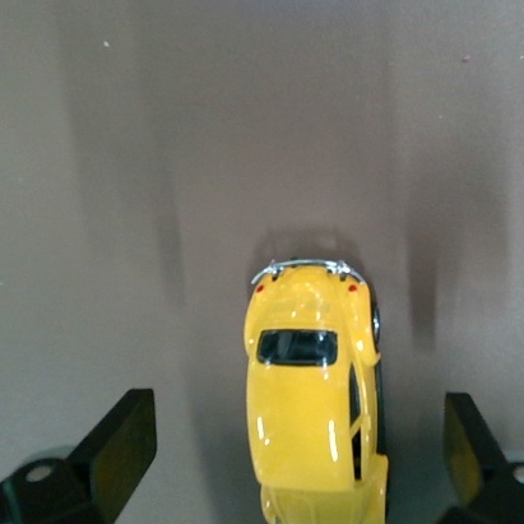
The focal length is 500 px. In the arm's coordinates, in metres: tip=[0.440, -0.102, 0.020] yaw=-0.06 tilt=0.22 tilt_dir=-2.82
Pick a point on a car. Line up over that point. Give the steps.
Car: at (315, 420)
Spot straight below the gripper: (304, 403)
Offset right in the picture ≈ 0.006 m
Offset up in the picture ≈ -0.001 m
Picture right, in the arm's axes = (cos(yaw), sin(yaw)) = (cos(-0.06), sin(-0.06)) = (0.998, -0.060)
Picture up, in the arm's axes = (-sin(yaw), cos(yaw)) = (0.060, 0.998)
Move = offset right · picture right + offset up · picture up = 0.006 · (0.998, -0.060) + (-0.001) · (0.060, 0.998) = (0.006, -0.001) m
Target = tip + move = (0.440, -0.102) + (0.006, -0.001) = (0.446, -0.103) m
Distance to move = √(0.006² + (-0.001)²) = 0.006 m
Lined up before the move (within 0.02 m)? 0.006 < 0.02, so yes
